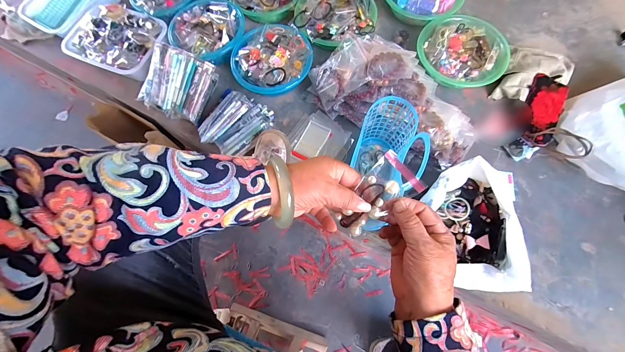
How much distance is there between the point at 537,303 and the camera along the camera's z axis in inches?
22.81

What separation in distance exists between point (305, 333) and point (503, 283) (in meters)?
0.497

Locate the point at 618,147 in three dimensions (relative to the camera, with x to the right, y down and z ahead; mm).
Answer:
(715, -66, 617)

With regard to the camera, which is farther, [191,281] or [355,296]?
[355,296]

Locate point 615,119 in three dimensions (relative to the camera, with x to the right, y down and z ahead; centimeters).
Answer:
(73.4, -13.7, 64.0)

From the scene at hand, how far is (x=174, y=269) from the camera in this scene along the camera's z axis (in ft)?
1.127

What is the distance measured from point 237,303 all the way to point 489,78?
0.947m

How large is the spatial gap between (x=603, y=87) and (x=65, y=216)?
3.650 feet

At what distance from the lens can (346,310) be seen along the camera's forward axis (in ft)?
2.493

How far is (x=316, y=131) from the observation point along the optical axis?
2.384ft

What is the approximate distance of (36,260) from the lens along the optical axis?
0.184m

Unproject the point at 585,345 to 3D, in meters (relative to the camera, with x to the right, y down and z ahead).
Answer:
(0.576, 0.357, 0.556)

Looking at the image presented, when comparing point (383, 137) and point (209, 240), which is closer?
point (383, 137)

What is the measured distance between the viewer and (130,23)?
79.3 cm

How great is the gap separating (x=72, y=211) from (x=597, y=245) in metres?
0.958

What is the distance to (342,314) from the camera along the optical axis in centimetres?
75.6

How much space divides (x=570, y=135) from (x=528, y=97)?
136 millimetres

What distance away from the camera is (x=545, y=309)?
57.4 cm

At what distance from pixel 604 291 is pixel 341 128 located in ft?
2.318

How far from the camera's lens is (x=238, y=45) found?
0.754 meters

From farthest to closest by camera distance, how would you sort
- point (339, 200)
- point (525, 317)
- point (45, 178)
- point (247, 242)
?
point (247, 242)
point (525, 317)
point (339, 200)
point (45, 178)

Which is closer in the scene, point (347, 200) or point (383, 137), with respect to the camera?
point (347, 200)

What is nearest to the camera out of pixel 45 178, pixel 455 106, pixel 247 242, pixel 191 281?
pixel 45 178
